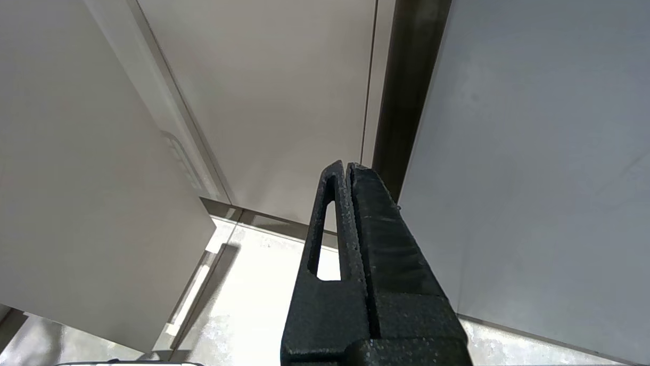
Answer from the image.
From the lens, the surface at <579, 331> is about 63.6cm away.
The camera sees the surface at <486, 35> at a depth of 27.9cm.
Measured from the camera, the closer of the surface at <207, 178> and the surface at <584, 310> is the surface at <584, 310>.
